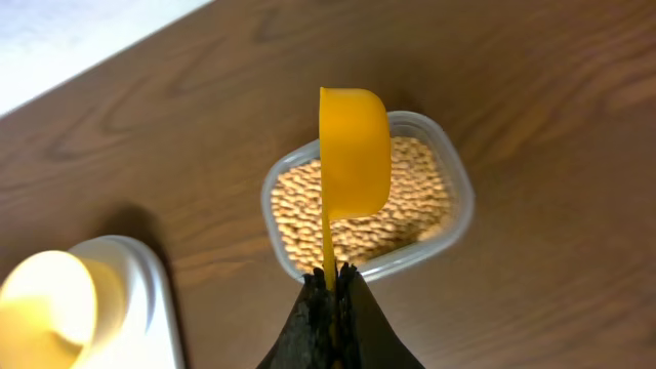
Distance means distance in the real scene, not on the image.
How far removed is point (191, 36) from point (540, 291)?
494 mm

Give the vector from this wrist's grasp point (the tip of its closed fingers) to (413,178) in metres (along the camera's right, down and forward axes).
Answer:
(0.077, -0.038, 0.194)

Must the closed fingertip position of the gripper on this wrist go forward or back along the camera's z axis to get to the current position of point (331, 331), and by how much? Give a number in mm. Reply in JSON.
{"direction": "back", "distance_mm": 26}

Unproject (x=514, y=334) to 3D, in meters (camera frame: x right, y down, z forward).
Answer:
(0.160, 0.128, 0.278)

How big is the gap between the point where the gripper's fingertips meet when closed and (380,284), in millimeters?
234

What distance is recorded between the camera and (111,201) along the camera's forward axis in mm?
411

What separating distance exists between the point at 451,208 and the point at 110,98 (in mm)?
458

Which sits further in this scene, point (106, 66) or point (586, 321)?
point (106, 66)

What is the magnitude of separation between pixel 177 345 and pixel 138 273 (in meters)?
0.084

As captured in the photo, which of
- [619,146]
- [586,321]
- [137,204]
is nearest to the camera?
[586,321]

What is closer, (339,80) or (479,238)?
(479,238)

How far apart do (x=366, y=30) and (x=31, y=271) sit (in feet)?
1.398

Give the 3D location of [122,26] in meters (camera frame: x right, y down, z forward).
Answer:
(-0.270, -0.209, 0.439)

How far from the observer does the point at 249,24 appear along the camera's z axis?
0.427 m

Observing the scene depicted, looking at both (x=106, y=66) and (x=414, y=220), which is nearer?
(x=414, y=220)

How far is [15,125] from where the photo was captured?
484 millimetres

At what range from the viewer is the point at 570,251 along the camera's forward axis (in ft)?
0.927

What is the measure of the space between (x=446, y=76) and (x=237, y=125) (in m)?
0.240

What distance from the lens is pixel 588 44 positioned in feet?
1.052

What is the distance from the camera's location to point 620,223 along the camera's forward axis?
27.8 centimetres

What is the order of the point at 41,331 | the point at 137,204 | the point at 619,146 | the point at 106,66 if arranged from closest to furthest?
the point at 619,146 → the point at 41,331 → the point at 137,204 → the point at 106,66

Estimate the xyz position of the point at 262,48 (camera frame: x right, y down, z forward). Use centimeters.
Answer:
(-7.7, -16.7, 41.3)

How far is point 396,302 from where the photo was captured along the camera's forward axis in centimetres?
30.7

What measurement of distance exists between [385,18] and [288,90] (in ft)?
0.457

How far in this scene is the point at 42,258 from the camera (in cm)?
31.0

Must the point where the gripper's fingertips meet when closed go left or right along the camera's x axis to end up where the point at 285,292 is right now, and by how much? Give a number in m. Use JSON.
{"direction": "left", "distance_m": 0.039}

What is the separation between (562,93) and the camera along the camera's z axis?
1.034ft
